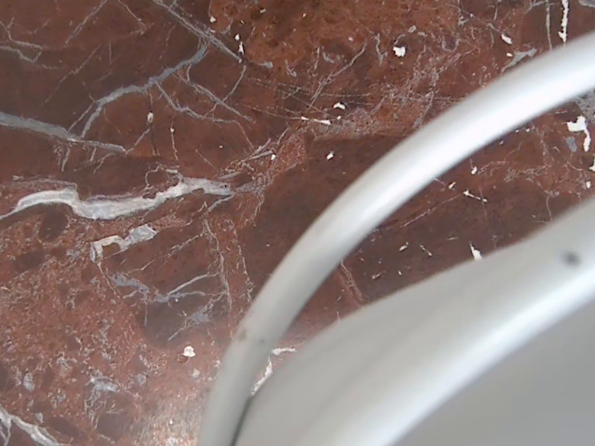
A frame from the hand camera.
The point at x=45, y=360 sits 0.256 m from the camera.
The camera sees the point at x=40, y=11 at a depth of 0.252 m.
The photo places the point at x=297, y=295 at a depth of 0.077 m.
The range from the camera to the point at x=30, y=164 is 0.253 m.
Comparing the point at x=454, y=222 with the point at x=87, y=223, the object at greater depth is the point at x=454, y=222.
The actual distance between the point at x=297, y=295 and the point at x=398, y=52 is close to 0.241 m.
